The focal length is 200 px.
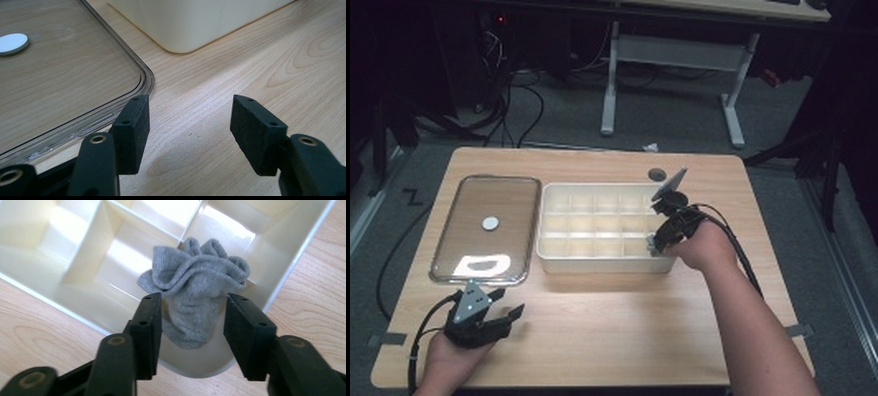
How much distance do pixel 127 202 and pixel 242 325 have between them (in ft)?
0.48

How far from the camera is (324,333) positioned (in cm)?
17.7

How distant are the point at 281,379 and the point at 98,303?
4.65 inches

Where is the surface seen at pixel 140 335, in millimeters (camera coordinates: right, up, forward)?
(-12, -14, 73)

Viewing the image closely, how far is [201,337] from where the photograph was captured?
0.13m

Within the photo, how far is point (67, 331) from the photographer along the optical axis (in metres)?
0.19

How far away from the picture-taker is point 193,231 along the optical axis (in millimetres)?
174

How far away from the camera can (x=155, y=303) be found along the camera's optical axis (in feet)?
0.30

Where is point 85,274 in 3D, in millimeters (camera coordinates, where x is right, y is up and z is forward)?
(-72, 20, 163)

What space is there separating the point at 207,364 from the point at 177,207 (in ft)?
0.44

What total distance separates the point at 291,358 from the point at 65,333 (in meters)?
0.19

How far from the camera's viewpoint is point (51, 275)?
14.3 centimetres

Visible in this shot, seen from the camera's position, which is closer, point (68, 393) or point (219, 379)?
point (68, 393)

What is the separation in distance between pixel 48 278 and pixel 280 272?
0.469 feet

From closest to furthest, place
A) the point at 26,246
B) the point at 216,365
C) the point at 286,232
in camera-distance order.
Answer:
the point at 216,365, the point at 286,232, the point at 26,246

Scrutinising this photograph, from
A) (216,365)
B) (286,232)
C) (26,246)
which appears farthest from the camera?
(26,246)

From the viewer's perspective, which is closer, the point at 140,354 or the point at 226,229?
the point at 140,354

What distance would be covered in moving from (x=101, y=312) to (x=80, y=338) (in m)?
0.08

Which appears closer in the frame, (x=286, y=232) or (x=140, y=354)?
(x=140, y=354)

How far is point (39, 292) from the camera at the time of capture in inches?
4.17

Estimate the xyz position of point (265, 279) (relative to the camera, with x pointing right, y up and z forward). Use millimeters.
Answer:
(51, 10, 108)

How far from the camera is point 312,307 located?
0.576ft

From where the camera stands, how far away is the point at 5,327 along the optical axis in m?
0.19
